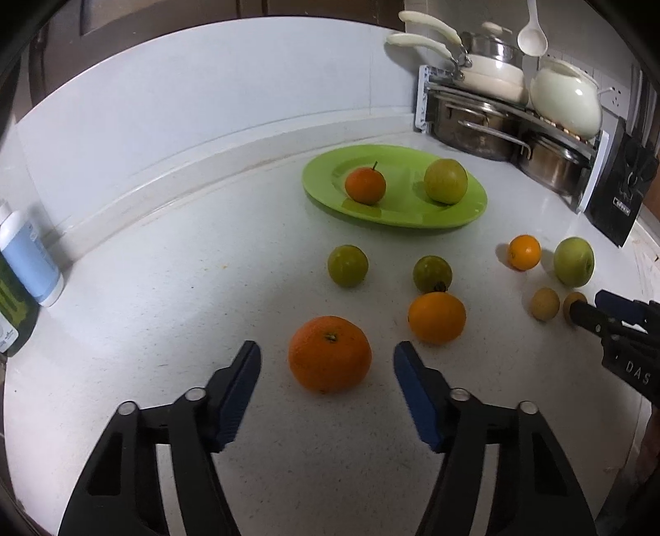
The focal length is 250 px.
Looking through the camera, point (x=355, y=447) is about 10.8 centimeters away.
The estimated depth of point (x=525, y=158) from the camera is 34.2 centimeters.
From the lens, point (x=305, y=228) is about 23.3 centimeters away.
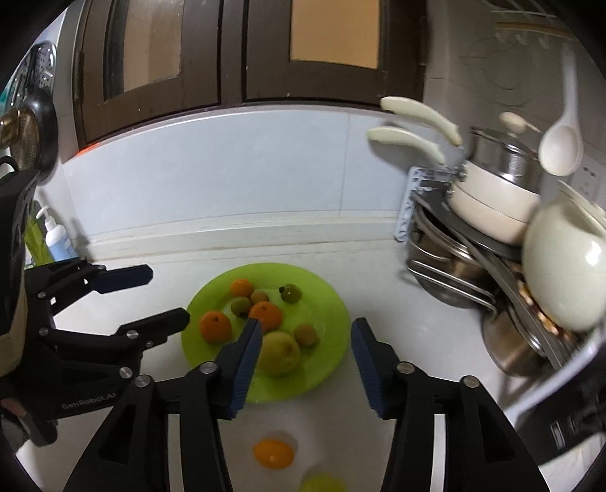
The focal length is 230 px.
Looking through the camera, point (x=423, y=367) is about 25.3 centimeters away.
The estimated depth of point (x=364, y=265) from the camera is 41.1 centimeters.
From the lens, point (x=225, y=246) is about 42.9 centimeters away.
